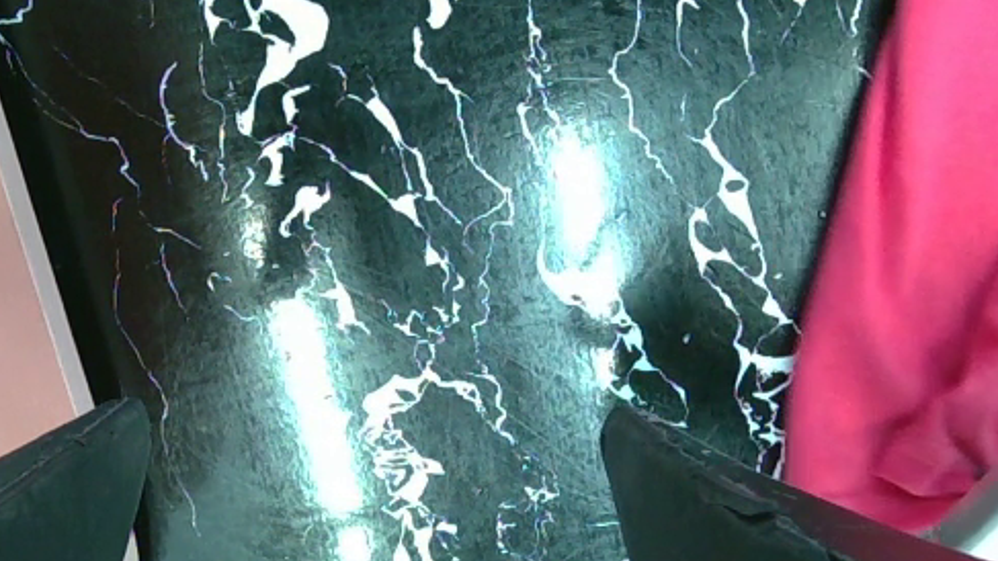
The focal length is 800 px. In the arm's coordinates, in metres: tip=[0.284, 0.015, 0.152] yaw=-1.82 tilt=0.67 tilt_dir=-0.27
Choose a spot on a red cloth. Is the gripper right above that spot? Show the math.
Red cloth: at (912, 398)
Where the gripper would land: (374, 300)
Offset right in the image: about 0.195 m
Offset up in the image: about -0.033 m
Image right, in the arm's axes = (cos(yaw), sin(yaw)) = (cos(-1.82), sin(-1.82)) = (-0.247, -0.969)
Image up, in the arm's axes = (-sin(yaw), cos(yaw)) = (0.969, -0.247)
Move = offset right * image right + offset up * image up = 0.195 * (-0.247, -0.969) + (-0.033) * (0.969, -0.247) = (-0.080, -0.181) m
New position = tip + move = (0.284, 0.015) + (-0.080, -0.181) = (0.204, -0.166) m
Distance to move = sqrt((-0.080)^2 + (-0.181)^2) = 0.198 m
Lined up (within 0.02 m)? 0.198 >= 0.02, so no
